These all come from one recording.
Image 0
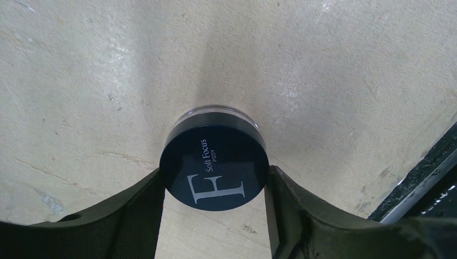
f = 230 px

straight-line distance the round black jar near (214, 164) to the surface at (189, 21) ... 7.8cm
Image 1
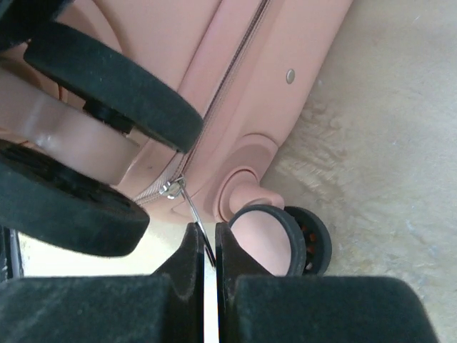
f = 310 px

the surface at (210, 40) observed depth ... 17.6cm
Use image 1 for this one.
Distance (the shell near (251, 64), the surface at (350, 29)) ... 12.4cm
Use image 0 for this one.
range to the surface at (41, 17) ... 11.5cm
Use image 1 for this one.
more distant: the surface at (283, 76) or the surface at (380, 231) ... the surface at (283, 76)
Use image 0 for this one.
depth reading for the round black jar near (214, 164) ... 13.4cm
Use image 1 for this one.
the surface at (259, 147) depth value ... 23.5cm
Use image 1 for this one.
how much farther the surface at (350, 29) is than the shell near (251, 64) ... 6.7cm
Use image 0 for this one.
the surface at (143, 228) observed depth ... 10.1cm
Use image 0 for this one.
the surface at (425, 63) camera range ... 13.3cm
